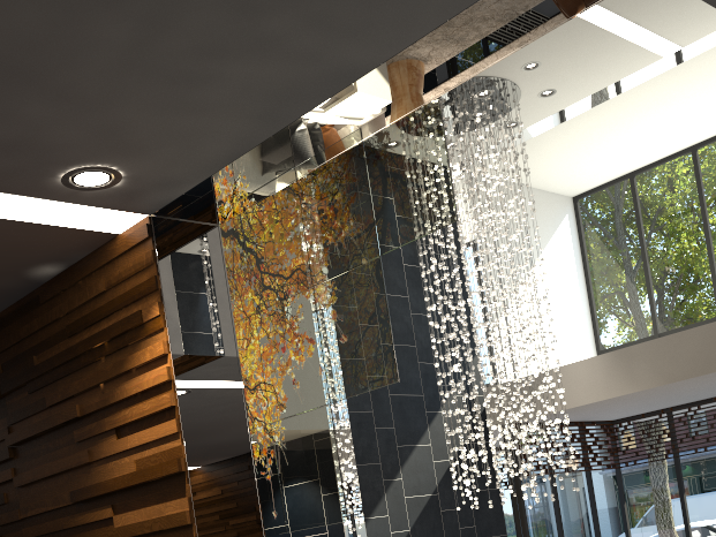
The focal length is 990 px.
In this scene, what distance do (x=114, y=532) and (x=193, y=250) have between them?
1.11m

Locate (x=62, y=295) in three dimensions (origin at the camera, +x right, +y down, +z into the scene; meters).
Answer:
(-1.19, 0.11, 4.11)

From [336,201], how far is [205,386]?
1463 millimetres

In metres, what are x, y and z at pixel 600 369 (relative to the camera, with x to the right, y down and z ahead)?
(2.69, 1.11, 11.21)

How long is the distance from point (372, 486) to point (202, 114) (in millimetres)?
7608

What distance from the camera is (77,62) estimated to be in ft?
8.75

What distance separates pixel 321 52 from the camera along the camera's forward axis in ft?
9.27

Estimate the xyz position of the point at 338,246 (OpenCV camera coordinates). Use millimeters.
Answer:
(-91, -94, 4783)

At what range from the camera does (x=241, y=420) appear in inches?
145

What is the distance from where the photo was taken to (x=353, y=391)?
462cm

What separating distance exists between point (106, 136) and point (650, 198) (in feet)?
37.9

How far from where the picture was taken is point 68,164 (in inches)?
126

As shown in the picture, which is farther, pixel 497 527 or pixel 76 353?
pixel 497 527

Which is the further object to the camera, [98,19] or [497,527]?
[497,527]

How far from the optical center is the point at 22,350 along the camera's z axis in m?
4.34

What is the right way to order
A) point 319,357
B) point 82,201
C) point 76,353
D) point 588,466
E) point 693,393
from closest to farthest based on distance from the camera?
1. point 82,201
2. point 76,353
3. point 319,357
4. point 693,393
5. point 588,466

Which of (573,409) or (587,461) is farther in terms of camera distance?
(587,461)

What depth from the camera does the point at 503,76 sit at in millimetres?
10647

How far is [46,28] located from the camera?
2.50 metres

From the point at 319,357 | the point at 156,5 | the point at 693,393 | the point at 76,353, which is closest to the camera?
the point at 156,5

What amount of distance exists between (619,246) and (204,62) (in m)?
11.8

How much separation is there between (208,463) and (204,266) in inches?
29.3

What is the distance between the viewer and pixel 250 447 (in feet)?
12.1
